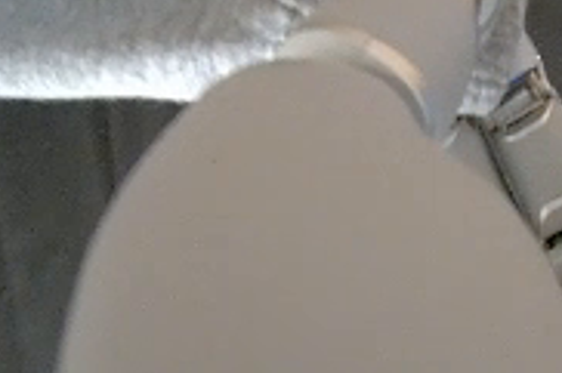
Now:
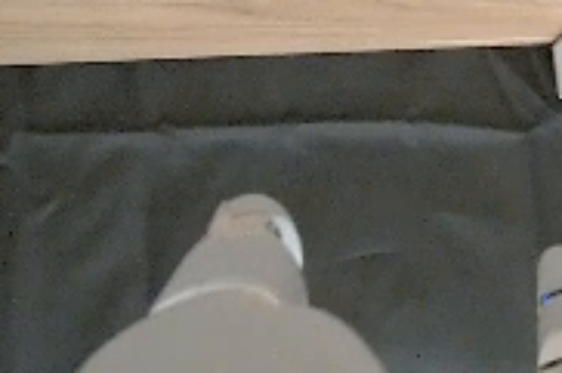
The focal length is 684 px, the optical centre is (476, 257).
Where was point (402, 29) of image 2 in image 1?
out of view
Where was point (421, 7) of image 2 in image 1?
out of view
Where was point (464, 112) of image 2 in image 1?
out of view
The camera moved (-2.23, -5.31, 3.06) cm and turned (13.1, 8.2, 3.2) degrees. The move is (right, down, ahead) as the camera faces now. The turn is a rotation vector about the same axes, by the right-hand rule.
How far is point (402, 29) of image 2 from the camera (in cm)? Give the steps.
Match in image 1: out of view, so can't triangulate
Depth by eye ≈ 49.3 cm
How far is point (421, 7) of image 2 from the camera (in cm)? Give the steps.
Match in image 1: out of view, so can't triangulate
Depth by eye ≈ 46.5 cm
